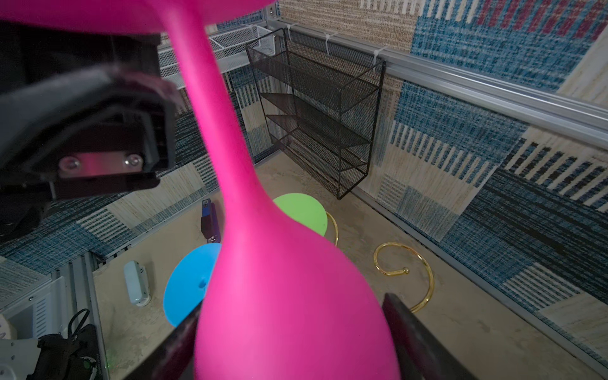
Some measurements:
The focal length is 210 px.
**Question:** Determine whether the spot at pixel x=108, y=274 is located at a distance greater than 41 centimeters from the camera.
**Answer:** yes

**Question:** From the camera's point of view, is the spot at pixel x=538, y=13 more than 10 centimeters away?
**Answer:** yes

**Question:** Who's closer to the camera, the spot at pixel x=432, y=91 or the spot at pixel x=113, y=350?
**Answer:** spot at pixel x=432, y=91

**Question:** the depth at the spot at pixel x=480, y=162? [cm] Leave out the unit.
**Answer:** 41.0

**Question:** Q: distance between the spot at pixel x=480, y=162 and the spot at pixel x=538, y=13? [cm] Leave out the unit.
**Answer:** 21.9

